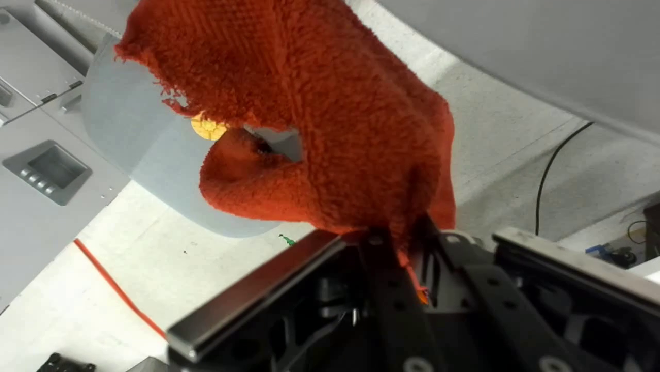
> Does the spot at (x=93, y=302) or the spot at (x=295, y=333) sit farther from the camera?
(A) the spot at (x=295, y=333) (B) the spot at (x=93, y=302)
(B) the spot at (x=93, y=302)
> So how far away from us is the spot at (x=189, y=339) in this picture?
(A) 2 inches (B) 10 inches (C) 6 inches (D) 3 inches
(D) 3 inches
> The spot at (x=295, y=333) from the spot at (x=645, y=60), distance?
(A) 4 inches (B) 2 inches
(A) 4 inches
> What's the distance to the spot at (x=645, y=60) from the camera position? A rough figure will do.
4 inches
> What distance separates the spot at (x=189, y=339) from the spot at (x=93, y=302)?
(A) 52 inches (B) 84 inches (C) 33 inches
(B) 84 inches
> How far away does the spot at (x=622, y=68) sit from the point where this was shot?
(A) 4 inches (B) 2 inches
(A) 4 inches
